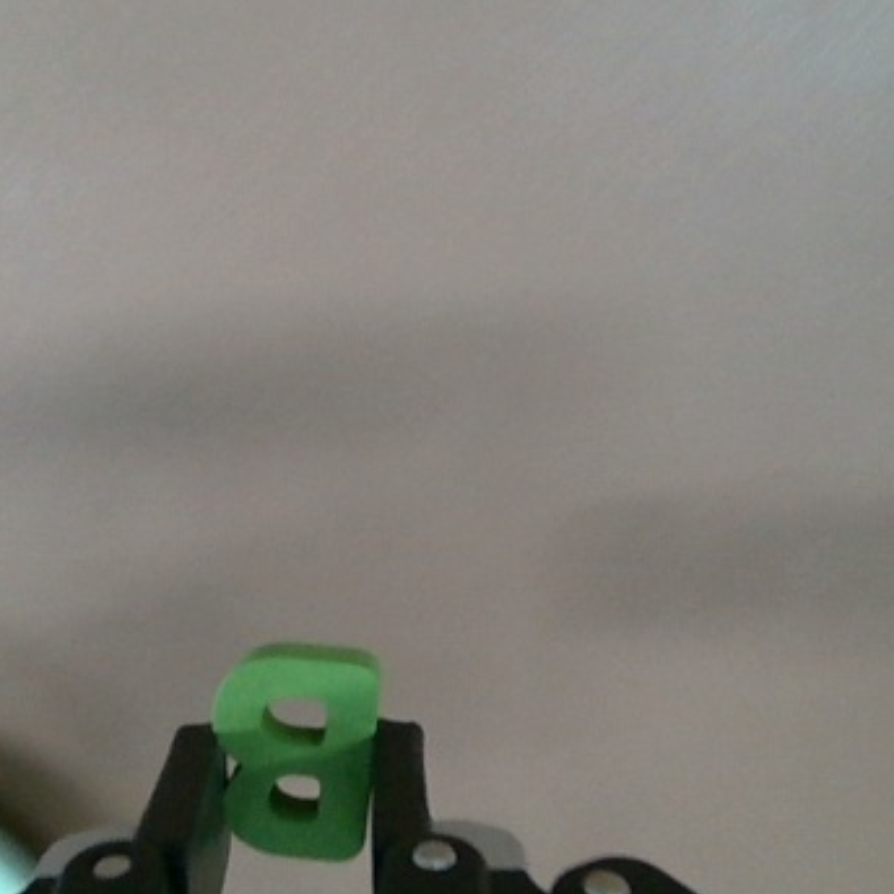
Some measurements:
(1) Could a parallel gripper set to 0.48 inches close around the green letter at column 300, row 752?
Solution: no
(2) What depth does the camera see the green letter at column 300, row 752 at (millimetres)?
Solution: 147 millimetres
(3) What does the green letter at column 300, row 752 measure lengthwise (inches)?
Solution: 1.2 inches
